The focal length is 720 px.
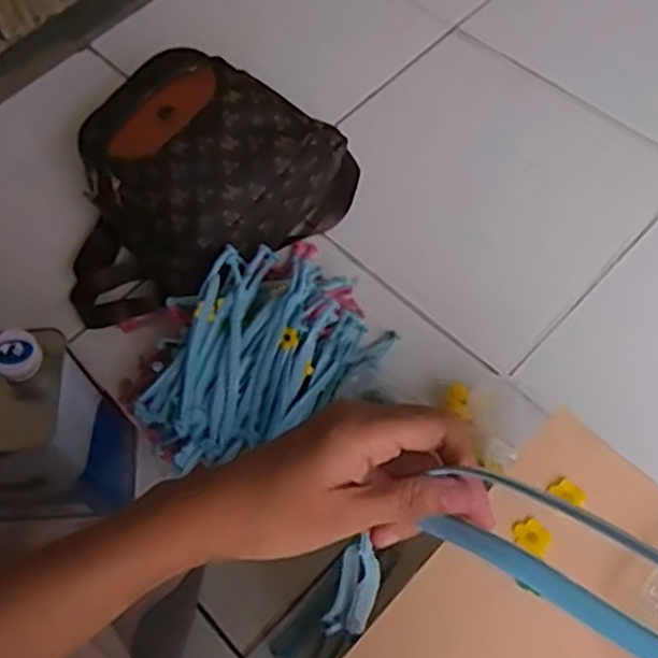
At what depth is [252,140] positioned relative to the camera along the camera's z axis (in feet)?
2.56

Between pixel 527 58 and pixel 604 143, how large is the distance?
186 millimetres

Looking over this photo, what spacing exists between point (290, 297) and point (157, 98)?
0.31m

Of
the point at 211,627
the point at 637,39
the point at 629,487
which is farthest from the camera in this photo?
the point at 637,39

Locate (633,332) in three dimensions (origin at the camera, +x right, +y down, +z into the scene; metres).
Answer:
(0.350, 0.002, 0.859)

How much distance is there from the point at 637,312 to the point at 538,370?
0.14m

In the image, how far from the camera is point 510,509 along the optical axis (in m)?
0.51

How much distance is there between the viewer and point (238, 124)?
781 millimetres

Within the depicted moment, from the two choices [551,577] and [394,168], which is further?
[394,168]

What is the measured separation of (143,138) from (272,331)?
0.909 ft

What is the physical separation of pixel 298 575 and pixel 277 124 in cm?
47.7

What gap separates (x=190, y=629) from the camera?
2.297 ft

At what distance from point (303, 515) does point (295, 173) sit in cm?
55.6

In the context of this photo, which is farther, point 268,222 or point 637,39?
point 637,39

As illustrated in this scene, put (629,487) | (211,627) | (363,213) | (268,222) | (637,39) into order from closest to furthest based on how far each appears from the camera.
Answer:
(629,487)
(211,627)
(268,222)
(363,213)
(637,39)

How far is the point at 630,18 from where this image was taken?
1.09 meters

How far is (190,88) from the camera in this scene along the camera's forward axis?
2.635 feet

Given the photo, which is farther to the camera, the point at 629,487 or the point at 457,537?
the point at 629,487

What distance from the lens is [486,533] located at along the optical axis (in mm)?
300

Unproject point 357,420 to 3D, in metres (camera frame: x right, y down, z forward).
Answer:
(0.011, 0.037, 0.296)

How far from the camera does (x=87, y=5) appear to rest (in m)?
1.01

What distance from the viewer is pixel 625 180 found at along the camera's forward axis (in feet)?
3.02

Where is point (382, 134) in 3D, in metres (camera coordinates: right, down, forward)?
(0.070, -0.261, 0.956)
